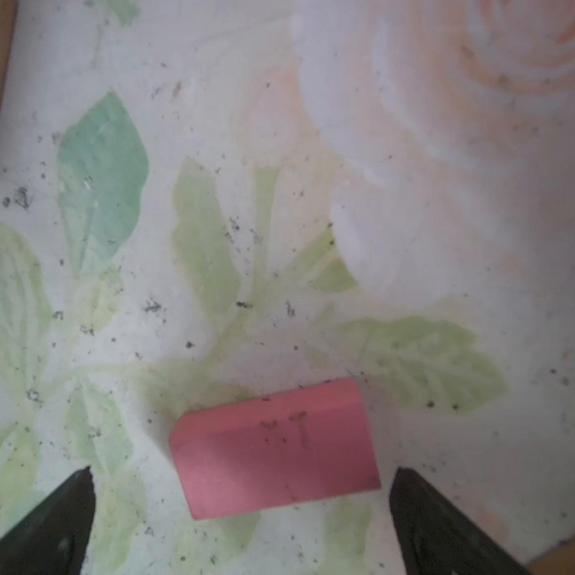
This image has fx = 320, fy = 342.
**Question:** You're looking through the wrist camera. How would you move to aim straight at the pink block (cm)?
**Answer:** right: 1.4 cm and up: 0.8 cm

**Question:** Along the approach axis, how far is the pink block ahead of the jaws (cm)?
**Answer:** 0.7 cm

